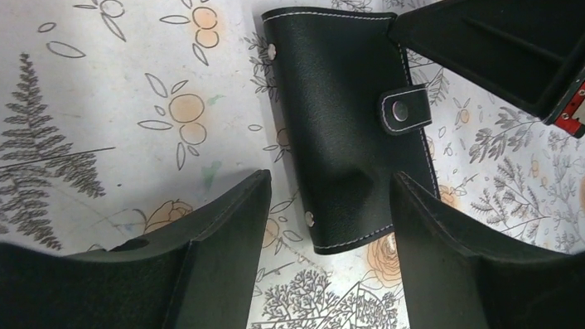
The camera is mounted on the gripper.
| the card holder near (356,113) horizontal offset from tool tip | Right 1 cm. |
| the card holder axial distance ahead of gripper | 3 cm. |
